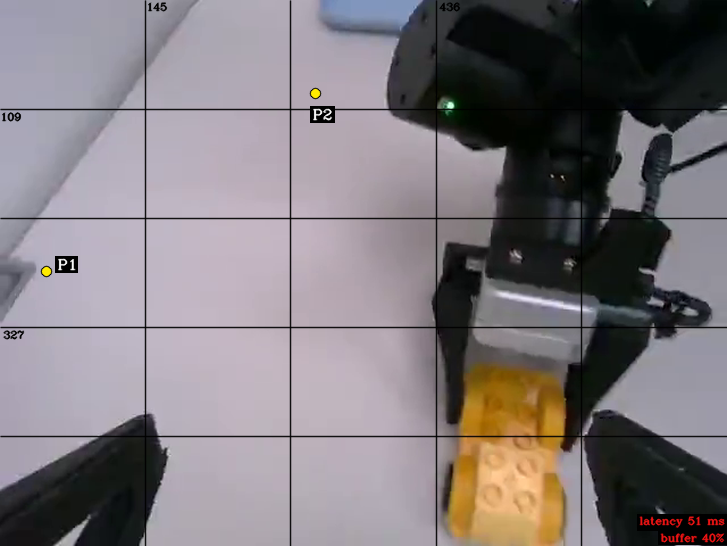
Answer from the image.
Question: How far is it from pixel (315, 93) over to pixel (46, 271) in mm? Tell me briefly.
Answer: roughly 281mm

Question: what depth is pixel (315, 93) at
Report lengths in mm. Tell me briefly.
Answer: Depth: 431mm.

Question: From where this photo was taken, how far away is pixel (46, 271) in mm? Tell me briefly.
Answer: It's roughly 354mm from the lens.

